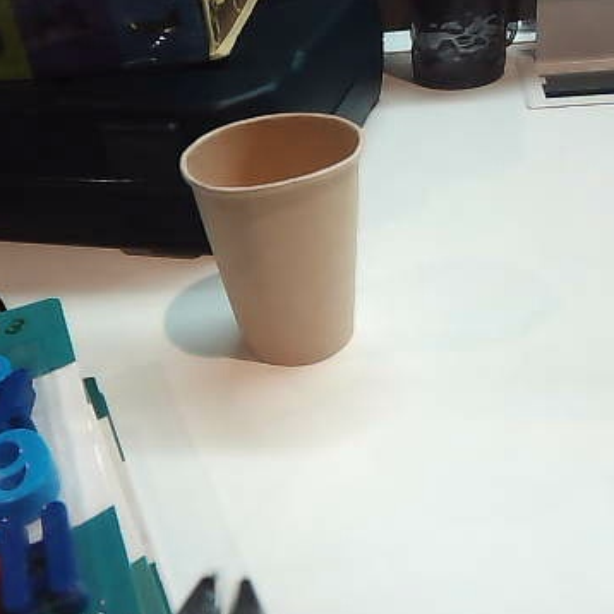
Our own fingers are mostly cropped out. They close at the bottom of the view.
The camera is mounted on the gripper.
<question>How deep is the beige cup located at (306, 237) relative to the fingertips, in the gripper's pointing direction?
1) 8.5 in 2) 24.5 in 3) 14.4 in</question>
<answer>1</answer>
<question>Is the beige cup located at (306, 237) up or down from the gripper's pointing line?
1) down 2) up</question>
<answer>1</answer>
